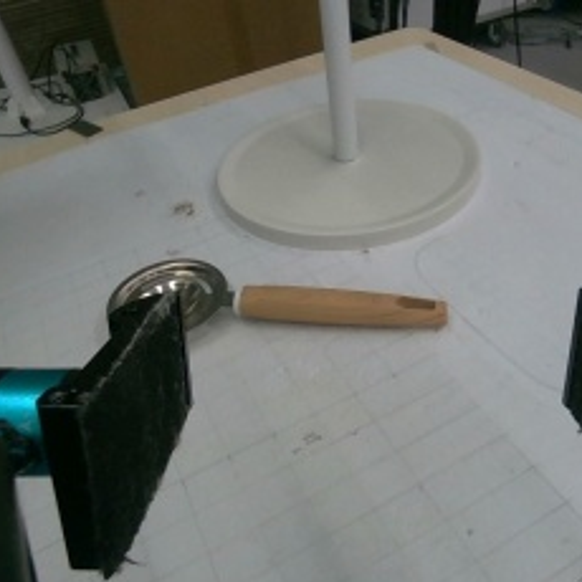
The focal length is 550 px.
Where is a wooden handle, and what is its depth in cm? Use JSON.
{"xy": [292, 304], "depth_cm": 31.5}
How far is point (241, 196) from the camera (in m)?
0.42
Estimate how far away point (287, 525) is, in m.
0.24
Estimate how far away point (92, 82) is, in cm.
202.4
